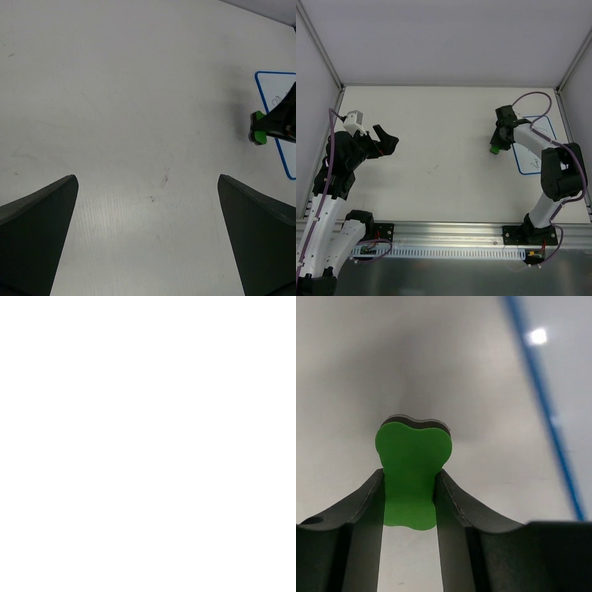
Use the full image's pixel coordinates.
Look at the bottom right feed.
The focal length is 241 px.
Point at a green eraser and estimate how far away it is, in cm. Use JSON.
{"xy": [413, 458], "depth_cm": 14.0}
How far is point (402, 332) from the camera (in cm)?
15.4
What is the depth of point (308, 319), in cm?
15.7
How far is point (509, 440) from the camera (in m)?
0.172
